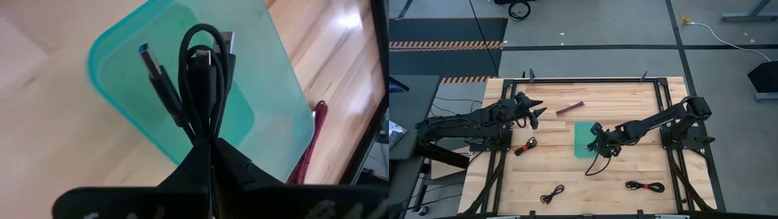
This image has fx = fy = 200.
[INFO] measured depth of the point at (196, 127): 10.6 centimeters.
[INFO] the point at (12, 149) depth estimate: 12.5 centimeters.
[INFO] distance camera to the point at (202, 72): 10.1 centimeters.
[INFO] the point at (119, 103) / the point at (12, 149) distance: 7.3 centimeters.
[INFO] the point at (119, 103) z distance from camera: 15.6 centimeters.
[INFO] the point at (71, 181) depth from viewpoint: 14.5 centimeters.
